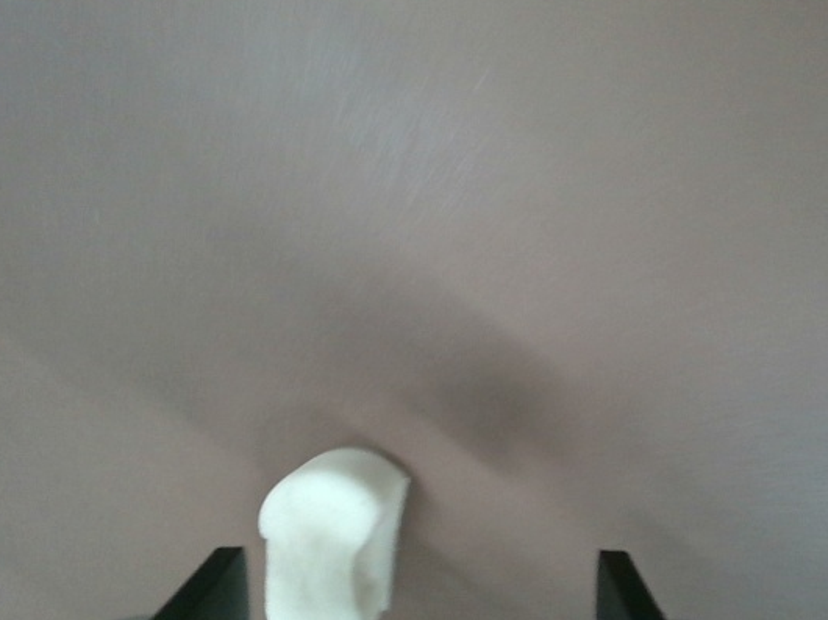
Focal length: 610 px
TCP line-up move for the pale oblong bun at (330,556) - 1.1 in to the left, then 0.0 in up
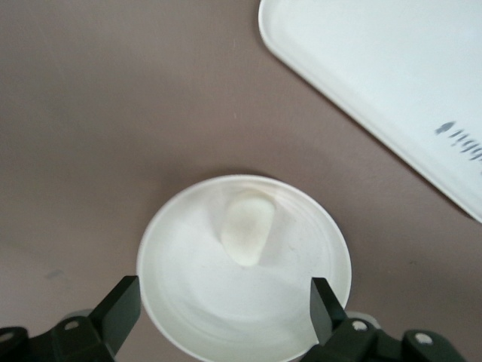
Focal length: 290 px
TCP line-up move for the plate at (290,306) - 2.2 in to the right, then 2.8 in down
